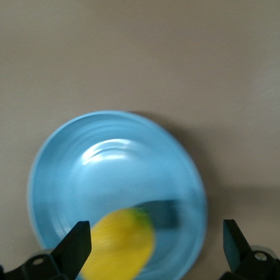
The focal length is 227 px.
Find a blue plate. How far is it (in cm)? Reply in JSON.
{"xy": [101, 169], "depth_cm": 24.9}
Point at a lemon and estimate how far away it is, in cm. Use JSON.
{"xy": [118, 245], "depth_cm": 19.0}
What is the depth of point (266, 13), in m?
0.202
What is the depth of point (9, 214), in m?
0.296
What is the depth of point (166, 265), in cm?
22.7
